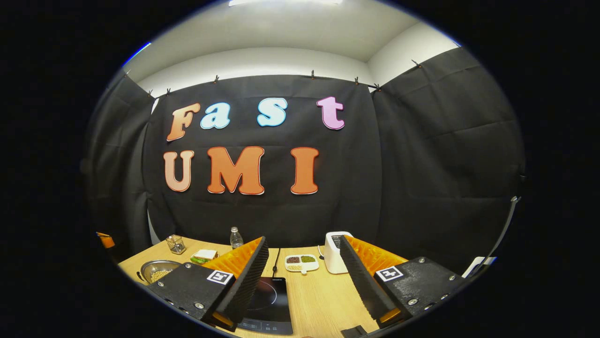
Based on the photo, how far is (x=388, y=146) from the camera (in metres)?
0.897

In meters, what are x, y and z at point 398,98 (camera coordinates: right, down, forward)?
(0.678, -0.590, 0.754)

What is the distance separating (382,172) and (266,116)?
0.877m

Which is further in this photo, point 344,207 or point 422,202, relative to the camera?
point 344,207

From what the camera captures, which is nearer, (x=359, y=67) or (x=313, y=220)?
(x=313, y=220)

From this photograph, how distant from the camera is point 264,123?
2.790 ft

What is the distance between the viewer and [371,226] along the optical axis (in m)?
0.903

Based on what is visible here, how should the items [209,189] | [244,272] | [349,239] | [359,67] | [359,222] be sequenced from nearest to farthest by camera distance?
[244,272] < [349,239] < [209,189] < [359,222] < [359,67]

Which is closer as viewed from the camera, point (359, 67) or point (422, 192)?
point (422, 192)

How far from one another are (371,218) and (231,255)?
39.78 inches

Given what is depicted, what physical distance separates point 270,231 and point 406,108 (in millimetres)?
1226

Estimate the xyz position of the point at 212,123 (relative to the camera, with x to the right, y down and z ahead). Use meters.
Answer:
(-0.578, -0.370, 0.811)

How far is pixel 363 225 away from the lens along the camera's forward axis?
35.35 inches

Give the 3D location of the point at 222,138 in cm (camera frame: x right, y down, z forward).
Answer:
(-48.1, -23.9, 81.2)

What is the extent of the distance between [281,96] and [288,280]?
45.65 inches

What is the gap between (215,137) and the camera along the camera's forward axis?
80.6 cm

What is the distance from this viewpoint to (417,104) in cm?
59.1

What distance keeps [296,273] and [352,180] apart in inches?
26.63

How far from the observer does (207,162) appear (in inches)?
31.20

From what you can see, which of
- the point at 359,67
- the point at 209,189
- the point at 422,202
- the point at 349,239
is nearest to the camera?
the point at 349,239

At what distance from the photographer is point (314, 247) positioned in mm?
767

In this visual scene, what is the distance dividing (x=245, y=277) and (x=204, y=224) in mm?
961

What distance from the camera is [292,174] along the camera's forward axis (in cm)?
85.7
